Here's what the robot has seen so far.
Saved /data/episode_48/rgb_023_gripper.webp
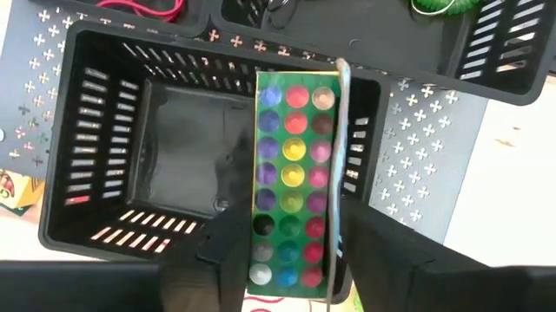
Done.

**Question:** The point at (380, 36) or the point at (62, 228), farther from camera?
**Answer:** It's the point at (380, 36).

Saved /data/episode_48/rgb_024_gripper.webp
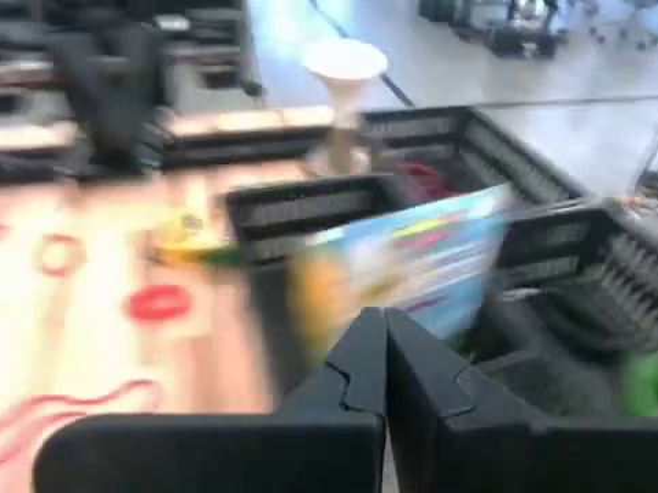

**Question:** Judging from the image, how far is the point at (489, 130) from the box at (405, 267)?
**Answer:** About 252 mm apart.

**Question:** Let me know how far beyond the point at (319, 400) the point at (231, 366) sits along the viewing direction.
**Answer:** Approximately 332 mm.

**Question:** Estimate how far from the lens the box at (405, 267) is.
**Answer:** Close to 156 mm.

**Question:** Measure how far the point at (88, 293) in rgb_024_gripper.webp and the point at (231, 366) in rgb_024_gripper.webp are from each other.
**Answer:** It comes to 179 mm.

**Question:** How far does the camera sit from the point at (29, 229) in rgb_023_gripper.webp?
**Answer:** About 335 mm.

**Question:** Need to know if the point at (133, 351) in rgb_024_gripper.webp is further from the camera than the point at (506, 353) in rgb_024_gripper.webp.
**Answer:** Yes.

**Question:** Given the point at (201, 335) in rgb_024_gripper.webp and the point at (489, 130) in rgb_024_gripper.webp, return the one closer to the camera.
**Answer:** The point at (489, 130) in rgb_024_gripper.webp, I think.

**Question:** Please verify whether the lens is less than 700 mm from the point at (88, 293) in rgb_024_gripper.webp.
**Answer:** Yes.

